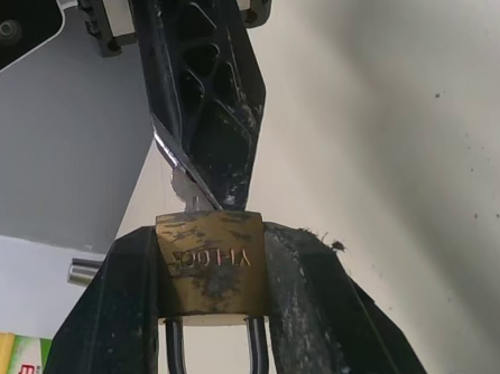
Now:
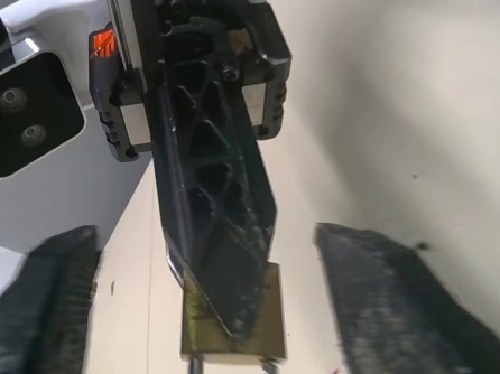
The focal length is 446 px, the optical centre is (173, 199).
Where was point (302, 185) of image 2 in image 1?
[314, 127]
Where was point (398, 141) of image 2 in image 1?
[415, 60]
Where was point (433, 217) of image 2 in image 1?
[463, 133]
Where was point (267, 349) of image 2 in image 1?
moved
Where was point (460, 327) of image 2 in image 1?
on the gripper
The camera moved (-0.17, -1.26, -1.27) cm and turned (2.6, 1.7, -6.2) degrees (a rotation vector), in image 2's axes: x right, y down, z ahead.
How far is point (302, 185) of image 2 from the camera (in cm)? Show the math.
Same point in image 1: (314, 127)
Lens distortion: small
Corrected for the turn = (314, 127) rotated by (-2.6, -1.7, 6.2) degrees = (305, 163)
Disparity in y = 163 - 185 = -22 px
Pixels from centre = 163 - 199 = -36 px
Depth = (focal length * move down - pixels from centre * move ahead) / disparity = (446 * (-1.26) - (-36) * (-1.27)) / (-22) = (-561.96 - 45.72) / (-22) = -607.68 / (-22) = 27.6 cm
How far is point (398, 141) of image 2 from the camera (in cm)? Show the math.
Same point in image 1: (415, 60)
Lens distortion: small
Corrected for the turn = (415, 60) rotated by (-2.6, -1.7, 6.2) degrees = (408, 109)
Disparity in y = 109 - 141 = -32 px
Pixels from centre = 109 - 199 = -90 px
Depth = (focal length * move down - pixels from centre * move ahead) / disparity = (446 * (-1.26) - (-90) * (-1.27)) / (-32) = (-561.96 - 114.3) / (-32) = -676.26 / (-32) = 21.1 cm
